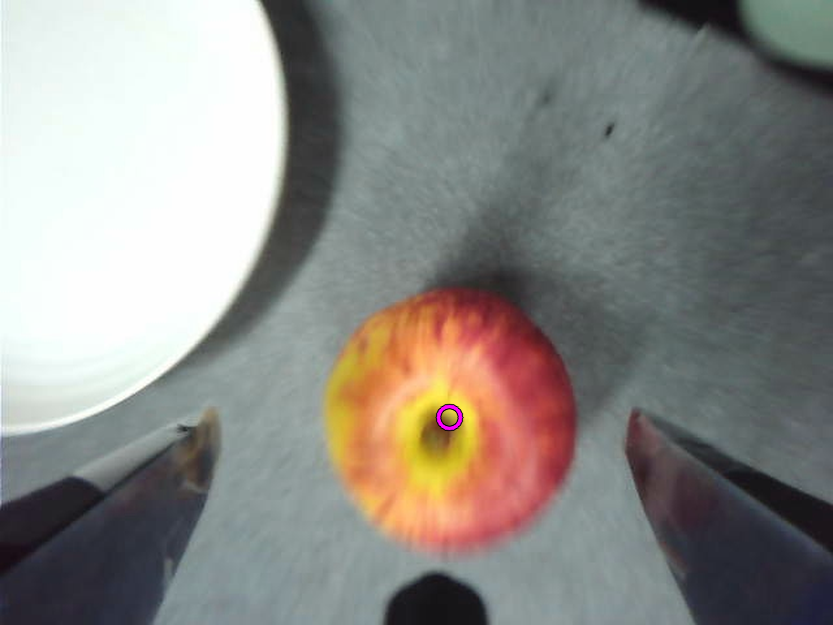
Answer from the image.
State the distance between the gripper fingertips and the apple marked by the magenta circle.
1.6 cm
